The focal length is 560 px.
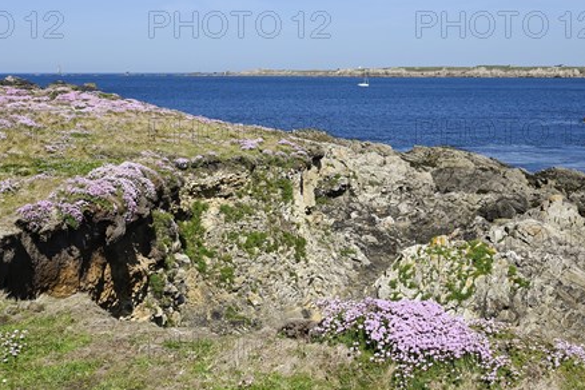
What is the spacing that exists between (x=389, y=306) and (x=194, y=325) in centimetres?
1643

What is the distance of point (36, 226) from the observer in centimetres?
2383

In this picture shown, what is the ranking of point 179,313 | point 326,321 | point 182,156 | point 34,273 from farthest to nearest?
point 182,156 > point 179,313 > point 34,273 > point 326,321

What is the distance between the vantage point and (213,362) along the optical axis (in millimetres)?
15732

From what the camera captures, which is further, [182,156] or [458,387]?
[182,156]

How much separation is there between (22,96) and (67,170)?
25.8 m

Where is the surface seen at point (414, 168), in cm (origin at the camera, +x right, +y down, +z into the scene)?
(1261, -271, 5795)

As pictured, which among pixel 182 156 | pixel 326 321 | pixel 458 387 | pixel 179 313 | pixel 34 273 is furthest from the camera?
pixel 182 156

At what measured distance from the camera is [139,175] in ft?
103

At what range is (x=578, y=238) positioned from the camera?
1554 inches

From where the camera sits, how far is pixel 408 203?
4491 cm

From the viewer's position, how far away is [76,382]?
1507 cm

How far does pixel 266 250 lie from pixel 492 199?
2236cm

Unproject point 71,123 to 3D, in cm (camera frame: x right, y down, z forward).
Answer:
(-1710, -552, 4257)

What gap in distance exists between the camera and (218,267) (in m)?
33.7

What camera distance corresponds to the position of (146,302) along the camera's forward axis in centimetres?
2947

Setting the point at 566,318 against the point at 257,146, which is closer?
the point at 566,318

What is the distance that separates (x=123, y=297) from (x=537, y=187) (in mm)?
47423

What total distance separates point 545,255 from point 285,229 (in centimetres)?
1592

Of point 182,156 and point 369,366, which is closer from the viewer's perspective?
point 369,366

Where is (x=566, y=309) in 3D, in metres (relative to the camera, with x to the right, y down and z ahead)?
(12.85, 5.33, 26.78)

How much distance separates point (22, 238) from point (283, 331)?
12.6m

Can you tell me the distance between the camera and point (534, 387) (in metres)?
14.4
